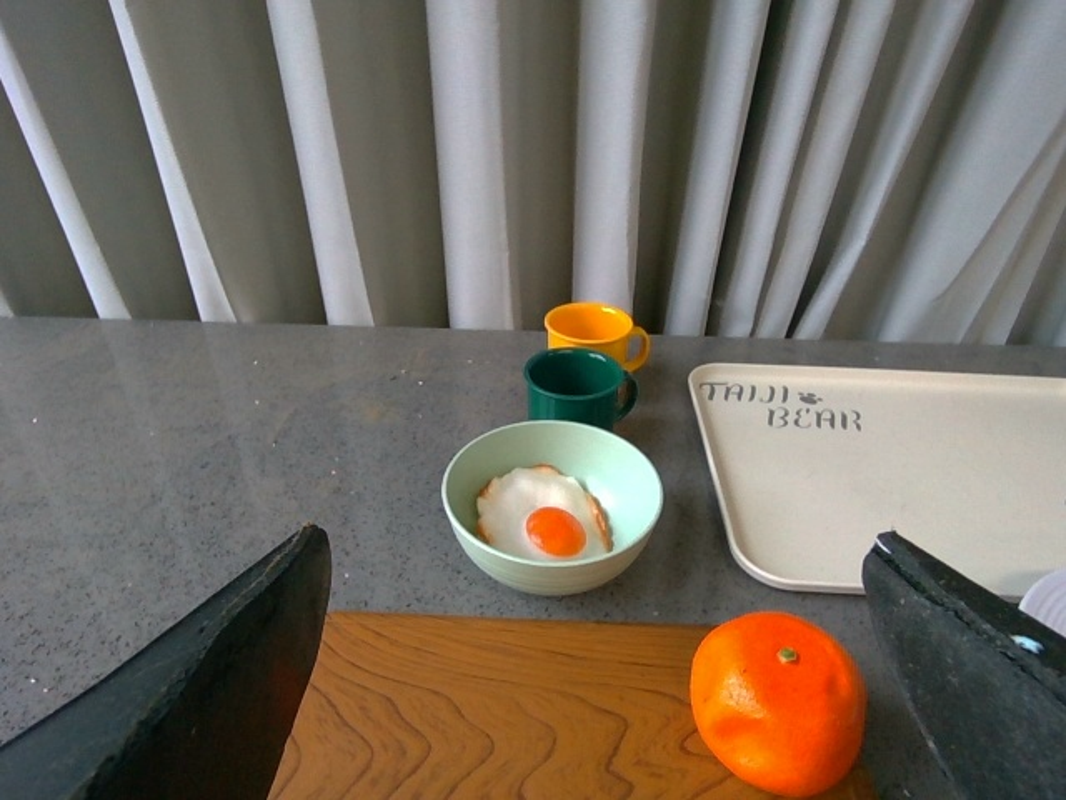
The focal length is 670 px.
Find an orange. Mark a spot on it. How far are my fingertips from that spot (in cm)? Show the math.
Where the fingertips would meet: pixel (589, 548), depth ≈ 10.2 cm
Orange: pixel (778, 702), depth ≈ 26.2 cm
Ahead = object depth − fingertip depth = 26.2 − 10.2 = 16.0 cm
Right of the fingertips ≈ 8.9 cm
Down from the fingertips ≈ 9.5 cm
Total distance = √(ahead² + right² + down²) = √(16.0² + 8.9² + 9.5²) = 20.6 cm
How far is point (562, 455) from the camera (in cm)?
44.5
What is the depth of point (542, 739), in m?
0.301
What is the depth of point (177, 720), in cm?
6.4
